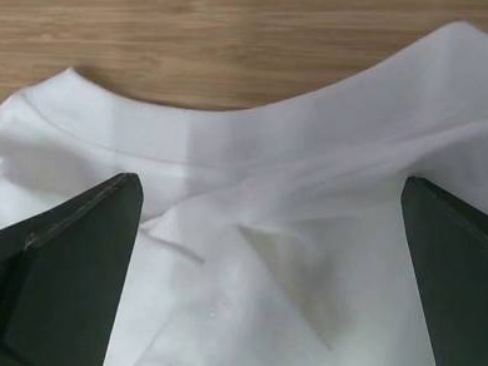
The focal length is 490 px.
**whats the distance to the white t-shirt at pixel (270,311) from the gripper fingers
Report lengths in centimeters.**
Roughly 5.1 cm.

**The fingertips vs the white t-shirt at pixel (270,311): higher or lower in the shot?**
Higher.

